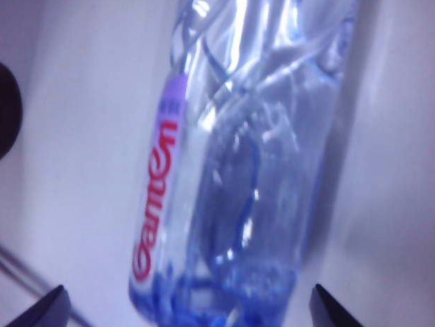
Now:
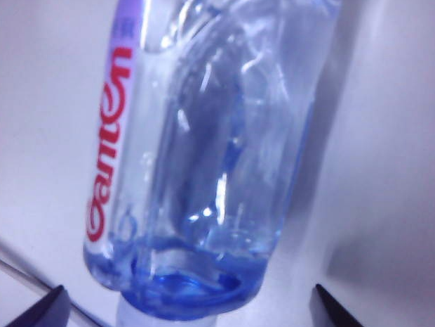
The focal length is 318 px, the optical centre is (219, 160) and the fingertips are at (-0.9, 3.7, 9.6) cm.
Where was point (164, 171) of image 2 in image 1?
[200, 219]
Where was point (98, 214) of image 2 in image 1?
[145, 257]
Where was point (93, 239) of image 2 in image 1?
[139, 279]
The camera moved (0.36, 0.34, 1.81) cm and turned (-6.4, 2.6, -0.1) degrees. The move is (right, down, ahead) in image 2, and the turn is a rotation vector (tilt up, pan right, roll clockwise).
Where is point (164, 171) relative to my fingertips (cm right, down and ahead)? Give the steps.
In image 1: (200, 219)
Lens distortion: small
With the camera's turn undone = (200, 219) rotated by (6.4, -2.6, 0.1) degrees = (186, 183)
Parallax in x = 186 − 164 = 22 px
Pixels from centre = 186 − 219 = -33 px
Depth = (focal length × move right − pixels from centre × move ahead) / parallax = (318 × 0.36 − (-33) × 1.81) / 22 = (114.48 − (-59.73)) / 22 = 174.21 / 22 = 7.9 cm
Right of the camera = (x − centre x) × depth / focal length = (164 − 219) × 7.9 / 318 = -1.4 cm
Down from the camera = (y − centre y) × depth / focal length = (171 − 160) × 7.9 / 318 = 0.3 cm
Offset = (right, down, depth) − fingertips = (-1.4, 0.3, 7.9) − (-0.9, 3.7, 9.6) = (-0.5, -3.4, -1.7) cm
Between the fingers? no
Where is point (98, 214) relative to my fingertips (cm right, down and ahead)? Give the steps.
In image 1: (145, 257)
Lens distortion: small
With the camera's turn undone = (145, 257) rotated by (6.4, -2.6, 0.1) degrees = (132, 220)
Parallax in x = 132 − 98 = 34 px
Pixels from centre = 132 − 219 = -87 px
Depth = (focal length × move right − pixels from centre × move ahead) / parallax = (318 × 0.36 − (-87) × 1.81) / 34 = (114.48 − (-157.47)) / 34 = 271.95 / 34 = 8.0 cm
Right of the camera = (x − centre x) × depth / focal length = (98 − 219) × 8.0 / 318 = -3.0 cm
Down from the camera = (y − centre y) × depth / focal length = (214 − 160) × 8.0 / 318 = 1.4 cm
Offset = (right, down, depth) − fingertips = (-3.0, 1.4, 8.0) − (-0.9, 3.7, 9.6) = (-2.1, -2.3, -1.6) cm
Between the fingers? no
